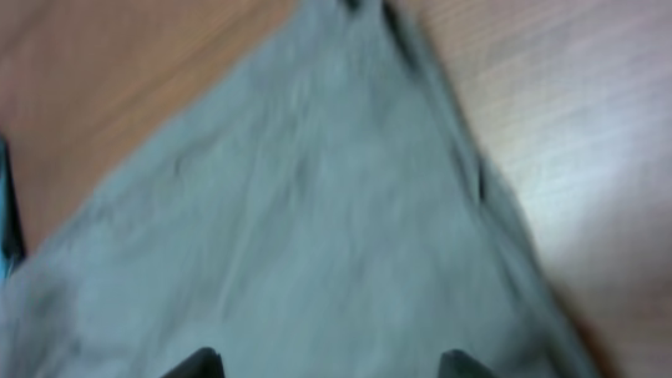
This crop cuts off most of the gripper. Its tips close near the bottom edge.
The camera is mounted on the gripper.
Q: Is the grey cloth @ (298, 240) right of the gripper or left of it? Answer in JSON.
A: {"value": "left"}
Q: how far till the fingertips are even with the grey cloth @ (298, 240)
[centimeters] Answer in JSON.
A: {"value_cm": 15.6}
